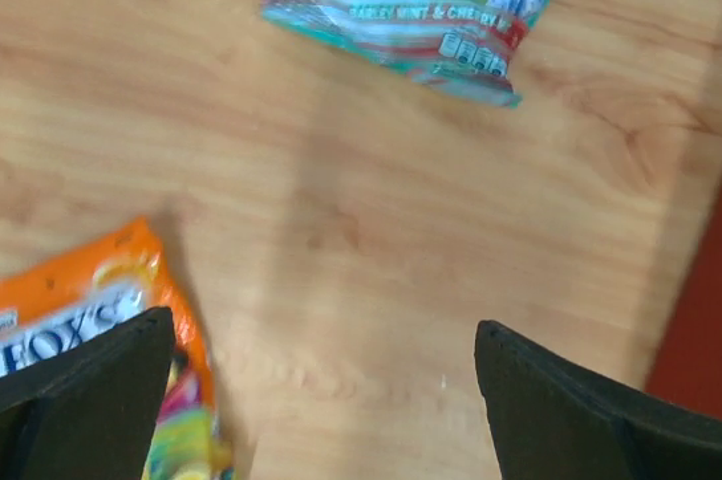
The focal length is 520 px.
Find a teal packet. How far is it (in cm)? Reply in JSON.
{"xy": [422, 4], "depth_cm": 24.3}
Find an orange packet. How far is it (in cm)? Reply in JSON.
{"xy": [64, 314], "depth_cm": 26.2}
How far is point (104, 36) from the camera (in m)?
0.28
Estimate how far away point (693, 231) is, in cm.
27.0
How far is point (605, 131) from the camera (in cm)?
27.1
